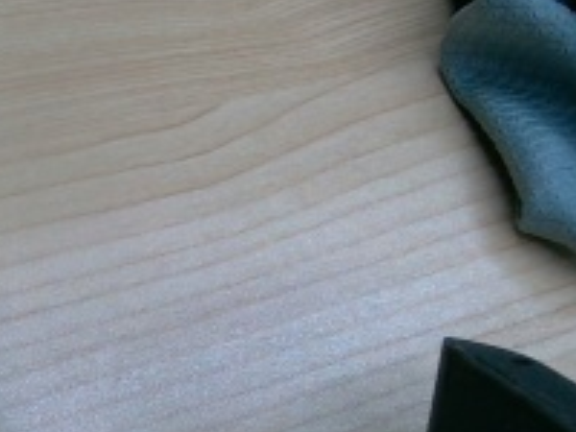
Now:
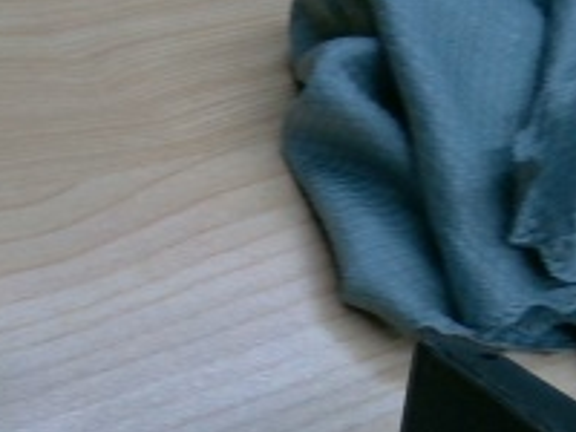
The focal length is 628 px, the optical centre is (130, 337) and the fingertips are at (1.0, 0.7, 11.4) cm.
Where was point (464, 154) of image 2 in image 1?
out of view
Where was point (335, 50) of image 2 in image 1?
out of view
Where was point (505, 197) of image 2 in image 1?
out of view
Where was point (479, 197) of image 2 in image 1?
out of view
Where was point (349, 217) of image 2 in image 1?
[529, 137]
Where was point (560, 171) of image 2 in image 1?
out of view
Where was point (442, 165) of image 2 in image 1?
out of view
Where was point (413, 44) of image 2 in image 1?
out of view
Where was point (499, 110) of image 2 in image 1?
out of view
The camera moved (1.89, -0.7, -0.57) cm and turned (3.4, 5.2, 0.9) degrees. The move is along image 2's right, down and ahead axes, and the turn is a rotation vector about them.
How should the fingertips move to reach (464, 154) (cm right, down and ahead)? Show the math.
Match in image 1: out of view, so can't triangulate
Estimated depth ≈ 13.1 cm
Right of the camera = (x - centre x) × depth / focal length = (464 - 130) × 13.1 / 628 = 7.0 cm
Down from the camera = (y - centre y) × depth / focal length = (154 - 337) × 13.1 / 628 = -3.8 cm
Offset = (right, down, depth) - fingertips = (7.0, -3.8, 13.1) - (1.0, 0.7, 11.4) = (6.0, -4.5, 1.7) cm
Is that point where the fingertips would close? no
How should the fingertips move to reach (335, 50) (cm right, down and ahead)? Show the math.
Match in image 1: out of view, so can't triangulate
Estimated depth ≈ 14.2 cm
Right of the camera = (x - centre x) × depth / focal length = (335 - 130) × 14.2 / 628 = 4.6 cm
Down from the camera = (y - centre y) × depth / focal length = (50 - 337) × 14.2 / 628 = -6.5 cm
Offset = (right, down, depth) - fingertips = (4.6, -6.5, 14.2) - (1.0, 0.7, 11.4) = (3.6, -7.2, 2.8) cm
Is that point where the fingertips would close? no
